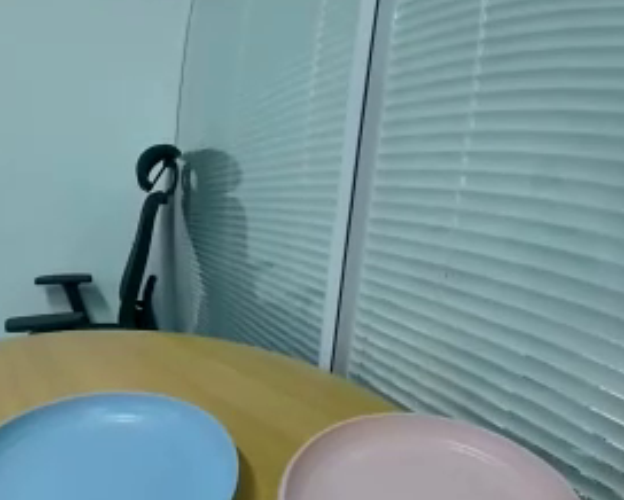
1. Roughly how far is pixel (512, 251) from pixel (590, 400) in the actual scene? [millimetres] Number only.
179
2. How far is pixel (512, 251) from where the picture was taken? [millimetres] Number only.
354
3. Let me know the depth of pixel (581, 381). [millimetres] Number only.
270
